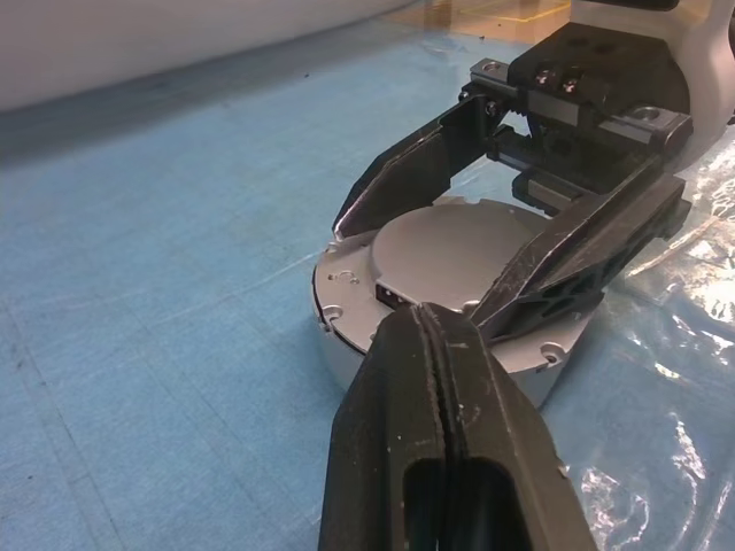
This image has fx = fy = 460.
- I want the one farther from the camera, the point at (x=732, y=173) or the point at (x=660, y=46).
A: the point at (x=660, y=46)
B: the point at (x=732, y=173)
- B: the point at (x=732, y=173)
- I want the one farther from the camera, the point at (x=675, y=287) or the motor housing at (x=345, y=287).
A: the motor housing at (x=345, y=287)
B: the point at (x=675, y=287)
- B: the point at (x=675, y=287)
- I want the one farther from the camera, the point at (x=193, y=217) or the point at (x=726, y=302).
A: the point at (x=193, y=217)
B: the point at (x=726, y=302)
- A: the point at (x=193, y=217)
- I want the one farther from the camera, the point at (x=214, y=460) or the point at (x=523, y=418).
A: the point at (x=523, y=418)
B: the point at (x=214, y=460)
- B: the point at (x=214, y=460)
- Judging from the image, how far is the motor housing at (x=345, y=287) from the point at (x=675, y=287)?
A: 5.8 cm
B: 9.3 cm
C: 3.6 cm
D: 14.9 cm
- D: 14.9 cm
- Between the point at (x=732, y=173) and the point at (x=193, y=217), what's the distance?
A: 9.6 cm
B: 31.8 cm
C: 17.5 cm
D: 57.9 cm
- B: 31.8 cm
